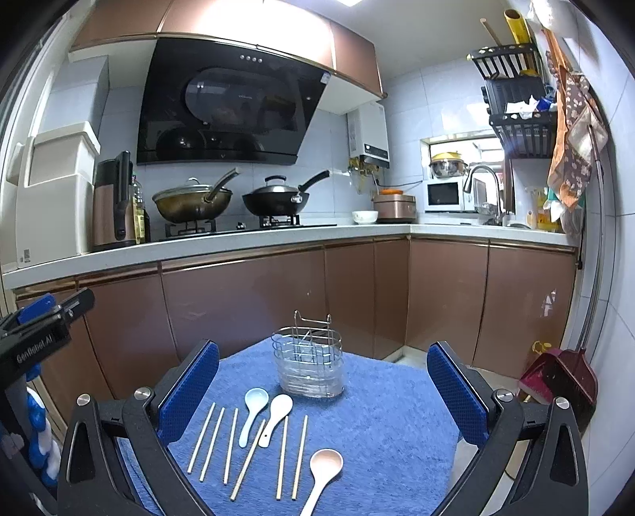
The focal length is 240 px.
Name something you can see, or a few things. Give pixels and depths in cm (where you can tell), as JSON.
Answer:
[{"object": "beige spoon", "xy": [323, 470], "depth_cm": 27.0}, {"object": "blue towel", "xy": [377, 416], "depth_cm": 39.7}, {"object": "wire utensil holder", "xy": [308, 367]}, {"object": "kitchen counter", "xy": [277, 238], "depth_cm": 74.7}, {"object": "chopsticks", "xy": [213, 438], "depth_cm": 33.0}, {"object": "dustpan", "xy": [560, 376]}]

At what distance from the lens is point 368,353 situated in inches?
45.19

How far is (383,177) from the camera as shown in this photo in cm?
191.1

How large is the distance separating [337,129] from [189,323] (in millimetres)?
1586

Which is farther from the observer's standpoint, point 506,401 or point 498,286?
point 498,286

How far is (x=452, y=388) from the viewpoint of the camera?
0.084 meters

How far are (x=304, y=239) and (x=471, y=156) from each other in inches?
57.97

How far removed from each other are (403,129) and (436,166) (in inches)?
18.22

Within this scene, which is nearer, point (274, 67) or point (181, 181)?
point (274, 67)

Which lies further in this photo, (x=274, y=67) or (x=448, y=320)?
(x=448, y=320)

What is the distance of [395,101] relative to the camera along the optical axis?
1659mm

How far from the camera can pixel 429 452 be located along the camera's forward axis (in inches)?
11.28

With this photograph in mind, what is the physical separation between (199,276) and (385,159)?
1.624 meters

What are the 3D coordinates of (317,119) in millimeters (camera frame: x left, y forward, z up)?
(37, 1451, 1031)

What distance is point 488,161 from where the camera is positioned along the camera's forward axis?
4.288 feet

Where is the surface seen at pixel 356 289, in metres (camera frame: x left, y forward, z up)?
(-0.140, 1.026, -0.084)

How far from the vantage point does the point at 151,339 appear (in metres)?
0.531

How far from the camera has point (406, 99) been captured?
1579 millimetres
